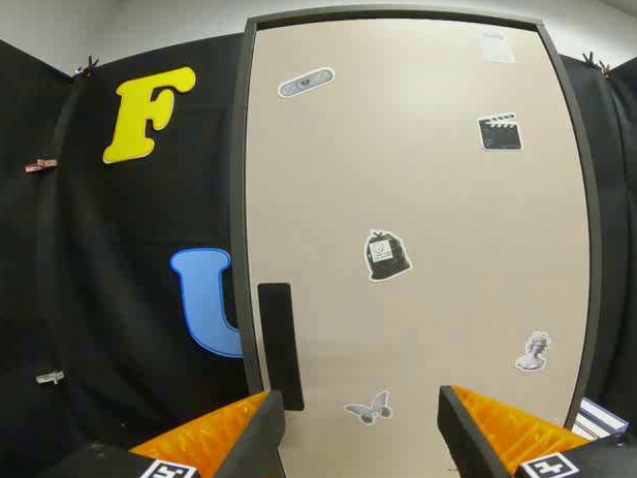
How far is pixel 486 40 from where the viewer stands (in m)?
0.311

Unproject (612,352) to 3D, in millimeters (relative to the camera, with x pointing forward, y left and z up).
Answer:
(653, -849, -381)

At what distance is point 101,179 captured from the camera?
2.470 feet

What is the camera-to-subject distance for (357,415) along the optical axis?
310 millimetres

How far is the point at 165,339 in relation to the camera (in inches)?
28.42

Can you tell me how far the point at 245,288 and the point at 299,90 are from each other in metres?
0.248

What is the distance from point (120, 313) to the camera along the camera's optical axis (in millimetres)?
723

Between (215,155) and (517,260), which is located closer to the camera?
(517,260)

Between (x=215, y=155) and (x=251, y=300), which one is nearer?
(x=251, y=300)

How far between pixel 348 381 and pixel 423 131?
0.302m

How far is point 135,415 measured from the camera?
0.705 m

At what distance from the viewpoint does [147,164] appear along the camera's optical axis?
0.759 m

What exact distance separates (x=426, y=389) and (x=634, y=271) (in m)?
0.859

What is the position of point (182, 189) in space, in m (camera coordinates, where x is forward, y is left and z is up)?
(0.753, 0.326, 0.135)

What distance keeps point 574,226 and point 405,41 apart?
12.21 inches

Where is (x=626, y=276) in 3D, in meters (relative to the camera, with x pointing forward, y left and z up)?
(0.665, -0.873, -0.115)

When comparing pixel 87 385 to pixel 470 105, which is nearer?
pixel 470 105

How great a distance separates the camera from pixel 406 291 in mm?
310

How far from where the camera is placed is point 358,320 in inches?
12.41

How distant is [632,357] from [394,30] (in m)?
1.111

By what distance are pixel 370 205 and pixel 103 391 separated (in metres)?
0.910
